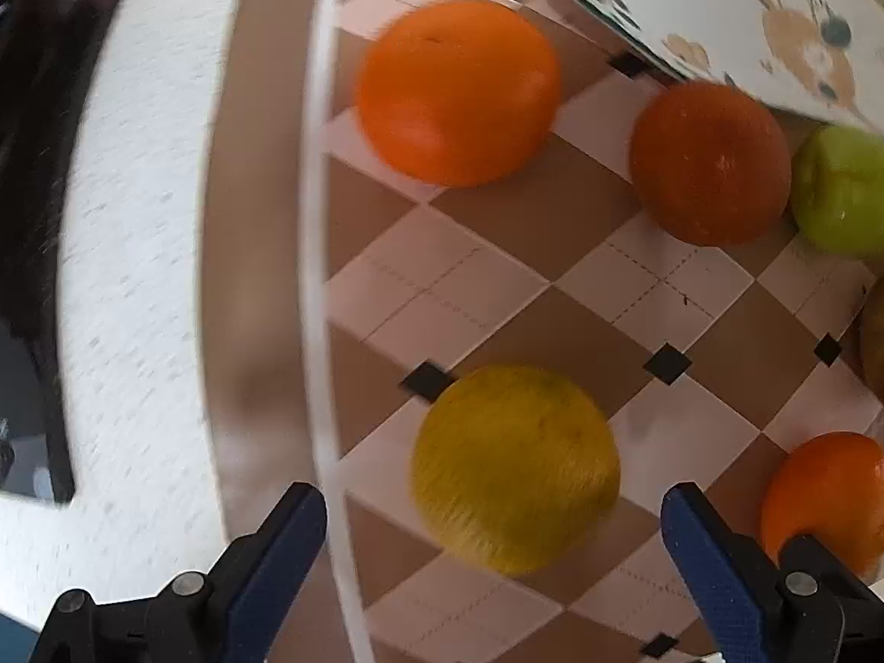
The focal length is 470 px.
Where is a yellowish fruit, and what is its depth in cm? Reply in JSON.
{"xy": [515, 459], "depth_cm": 11.0}
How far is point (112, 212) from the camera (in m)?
0.14
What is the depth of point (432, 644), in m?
0.15
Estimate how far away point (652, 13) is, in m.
0.15
